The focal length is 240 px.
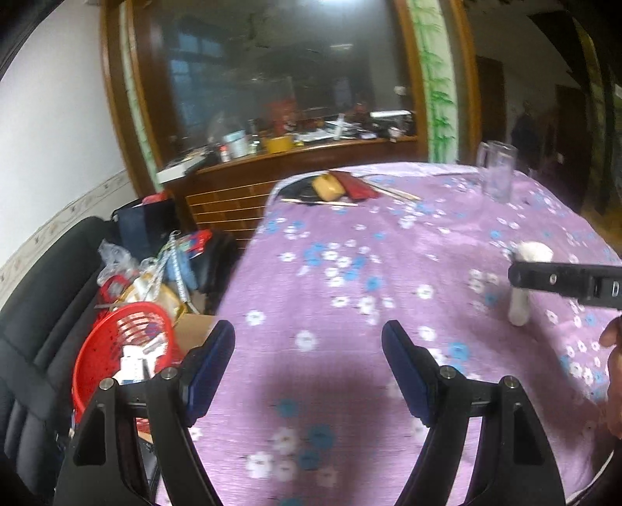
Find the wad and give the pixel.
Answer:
[532, 251]

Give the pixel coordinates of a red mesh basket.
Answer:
(117, 351)

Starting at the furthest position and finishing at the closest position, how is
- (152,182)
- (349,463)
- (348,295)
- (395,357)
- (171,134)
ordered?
(152,182)
(171,134)
(348,295)
(349,463)
(395,357)

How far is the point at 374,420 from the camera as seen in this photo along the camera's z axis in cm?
17.6

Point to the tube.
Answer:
[519, 307]

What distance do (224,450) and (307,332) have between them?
0.547ft

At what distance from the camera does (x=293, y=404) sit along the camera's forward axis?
20.2 cm

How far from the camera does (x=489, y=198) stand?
1.579ft

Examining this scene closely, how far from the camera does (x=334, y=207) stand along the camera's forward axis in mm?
542

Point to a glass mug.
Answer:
(497, 171)

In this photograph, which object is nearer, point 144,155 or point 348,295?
point 348,295

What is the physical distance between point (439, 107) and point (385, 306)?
103.1cm

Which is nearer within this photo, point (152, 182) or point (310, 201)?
point (310, 201)

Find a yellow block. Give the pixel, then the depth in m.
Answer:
(328, 187), 0.543 m

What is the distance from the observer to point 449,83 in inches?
27.96

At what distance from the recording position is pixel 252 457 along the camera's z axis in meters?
0.158

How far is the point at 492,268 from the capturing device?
0.961 ft

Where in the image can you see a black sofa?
(42,296)

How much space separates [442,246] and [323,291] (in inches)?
8.59

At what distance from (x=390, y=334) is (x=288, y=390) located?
0.523ft

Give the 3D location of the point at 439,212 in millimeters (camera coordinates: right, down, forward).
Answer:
(283, -103, 457)

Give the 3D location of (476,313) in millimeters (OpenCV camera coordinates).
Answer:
(210, 67, 241)

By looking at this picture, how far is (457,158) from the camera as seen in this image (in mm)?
921
